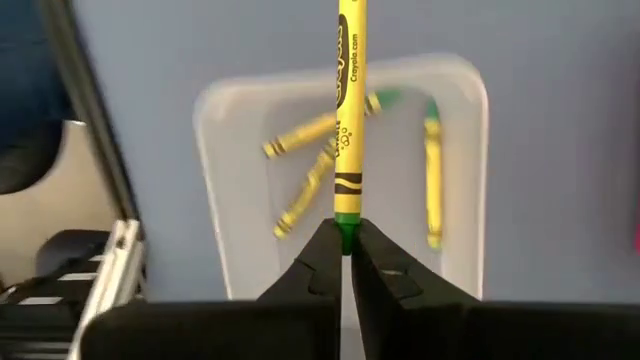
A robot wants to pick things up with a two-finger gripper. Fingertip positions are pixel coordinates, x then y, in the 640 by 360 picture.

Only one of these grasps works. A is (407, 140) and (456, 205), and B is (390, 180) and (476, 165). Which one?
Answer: B

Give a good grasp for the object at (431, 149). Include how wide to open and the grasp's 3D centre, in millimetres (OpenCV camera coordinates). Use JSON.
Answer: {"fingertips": [[407, 185], [459, 182]], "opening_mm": 31, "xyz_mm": [70, 2, 200]}

